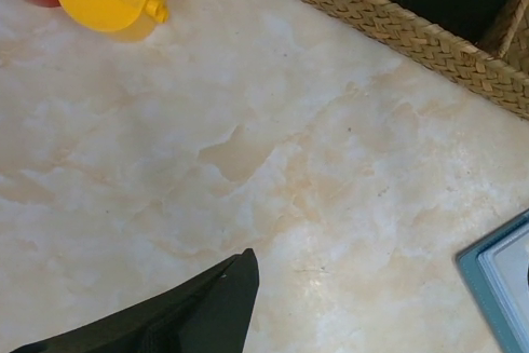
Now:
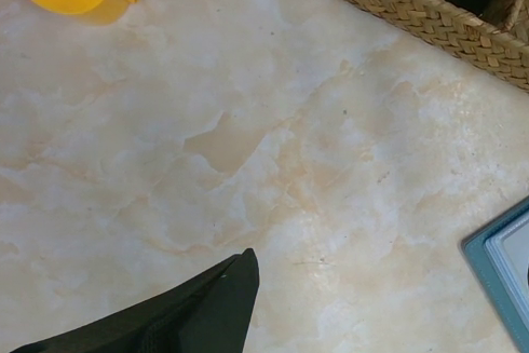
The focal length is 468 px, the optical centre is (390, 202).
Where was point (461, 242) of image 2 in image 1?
[455, 256]
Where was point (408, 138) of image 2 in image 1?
[407, 156]
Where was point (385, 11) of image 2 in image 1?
[390, 38]
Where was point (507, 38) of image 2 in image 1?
[500, 64]
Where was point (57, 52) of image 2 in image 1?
[88, 65]
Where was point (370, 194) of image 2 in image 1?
[371, 207]
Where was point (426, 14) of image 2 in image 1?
[427, 41]
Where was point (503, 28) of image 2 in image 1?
[496, 55]
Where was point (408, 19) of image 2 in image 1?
[410, 46]
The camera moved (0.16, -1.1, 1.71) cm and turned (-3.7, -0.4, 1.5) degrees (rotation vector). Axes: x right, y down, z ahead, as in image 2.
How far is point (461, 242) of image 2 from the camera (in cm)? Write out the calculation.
In image 1: (455, 256)
Lens distortion: small
Without the rotation = (455, 256) rotated by (3.7, 0.4, -1.5) degrees = (459, 224)
Parallax in y = 224 − 242 = -18 px
Pixels from centre = 224 − 202 = 22 px
Depth = (focal length × move down − pixels from centre × move ahead) / parallax = (468 × (-1.1) − 22 × 1.71) / (-18) = (-514.8 − 37.62) / (-18) = -552.42 / (-18) = 30.7 cm
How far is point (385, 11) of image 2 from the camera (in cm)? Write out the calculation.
In image 1: (390, 38)
Lens distortion: small
Without the rotation = (390, 38) rotated by (3.7, 0.4, -1.5) degrees = (389, 3)
Parallax in y = 3 − 11 = -8 px, too small to triangulate
Depth ≈ 24.0 cm
